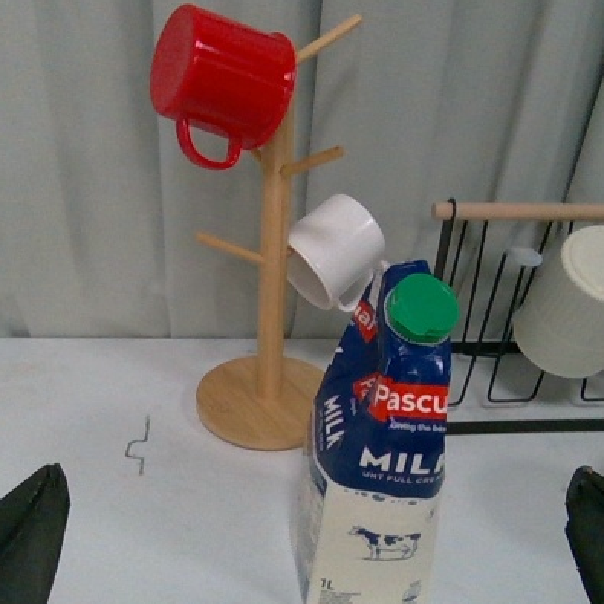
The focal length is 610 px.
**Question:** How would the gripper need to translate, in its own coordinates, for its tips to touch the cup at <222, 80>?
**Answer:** 2 centimeters to the left, then 2 centimeters up, then 31 centimeters forward

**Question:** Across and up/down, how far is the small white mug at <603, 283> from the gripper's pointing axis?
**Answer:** 23 centimeters to the right, then 10 centimeters down

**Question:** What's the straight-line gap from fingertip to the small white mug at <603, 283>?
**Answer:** 40 centimeters

